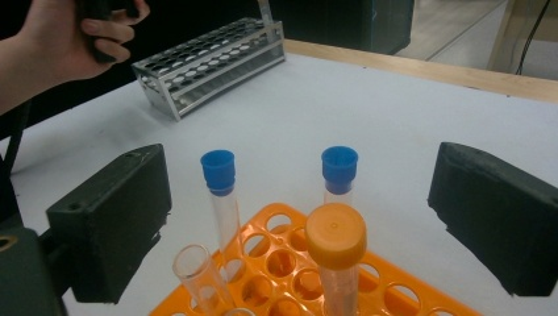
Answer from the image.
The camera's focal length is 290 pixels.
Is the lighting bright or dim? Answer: Somewhat dim
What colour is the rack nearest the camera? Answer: The nearest rack is orange.
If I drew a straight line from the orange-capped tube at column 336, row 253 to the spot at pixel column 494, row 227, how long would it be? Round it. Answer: 4 centimeters.
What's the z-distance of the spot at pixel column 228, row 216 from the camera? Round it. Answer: 15 centimeters.
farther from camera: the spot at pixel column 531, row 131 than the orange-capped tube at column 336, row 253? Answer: Yes.
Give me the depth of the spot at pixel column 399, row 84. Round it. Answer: 41 centimeters.
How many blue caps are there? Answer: Two blue caps
